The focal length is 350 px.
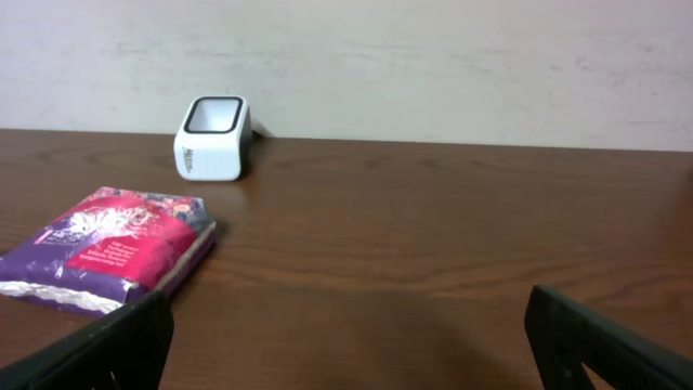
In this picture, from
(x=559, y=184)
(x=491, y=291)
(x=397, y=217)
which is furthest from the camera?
(x=559, y=184)

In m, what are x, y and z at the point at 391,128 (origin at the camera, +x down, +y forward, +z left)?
(-0.110, 0.594, -0.081)

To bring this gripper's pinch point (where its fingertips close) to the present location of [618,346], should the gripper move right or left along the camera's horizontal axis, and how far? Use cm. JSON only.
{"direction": "right", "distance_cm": 5.4}

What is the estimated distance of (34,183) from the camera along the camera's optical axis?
47.6 centimetres

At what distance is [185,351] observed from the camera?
263 mm

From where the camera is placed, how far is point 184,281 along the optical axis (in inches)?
12.79

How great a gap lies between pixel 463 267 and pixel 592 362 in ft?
0.919

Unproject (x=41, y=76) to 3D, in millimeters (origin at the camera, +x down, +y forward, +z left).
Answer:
(-199, 590, 512)

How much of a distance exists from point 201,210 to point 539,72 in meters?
0.519

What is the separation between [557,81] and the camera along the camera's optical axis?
1.766ft

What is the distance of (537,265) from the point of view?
13.64 inches

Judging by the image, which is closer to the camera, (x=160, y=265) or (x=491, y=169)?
(x=160, y=265)

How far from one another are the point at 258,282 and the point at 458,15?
0.452 meters

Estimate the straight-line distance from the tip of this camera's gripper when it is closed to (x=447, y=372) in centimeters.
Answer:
19.7

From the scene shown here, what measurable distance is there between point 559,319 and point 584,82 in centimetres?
59.0

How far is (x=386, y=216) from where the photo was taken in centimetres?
41.7

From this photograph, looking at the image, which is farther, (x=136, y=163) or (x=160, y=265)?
(x=136, y=163)

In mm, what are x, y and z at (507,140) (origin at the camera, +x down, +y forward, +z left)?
(-90, 591, -277)

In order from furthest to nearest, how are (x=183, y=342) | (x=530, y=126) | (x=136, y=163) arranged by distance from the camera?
(x=530, y=126), (x=136, y=163), (x=183, y=342)

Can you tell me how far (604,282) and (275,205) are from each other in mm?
353

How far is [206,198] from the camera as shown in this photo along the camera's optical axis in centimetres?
44.6

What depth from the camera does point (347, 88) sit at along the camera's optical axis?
1.853 feet

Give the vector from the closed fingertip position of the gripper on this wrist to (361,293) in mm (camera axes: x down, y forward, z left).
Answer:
(54, 219, -16)

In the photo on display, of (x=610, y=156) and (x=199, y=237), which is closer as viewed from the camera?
(x=199, y=237)

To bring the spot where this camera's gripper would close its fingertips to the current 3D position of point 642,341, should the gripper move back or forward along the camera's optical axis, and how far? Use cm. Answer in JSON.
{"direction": "back", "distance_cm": 2.7}

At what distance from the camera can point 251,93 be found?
0.580 meters

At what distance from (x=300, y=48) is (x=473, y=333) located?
0.456 metres
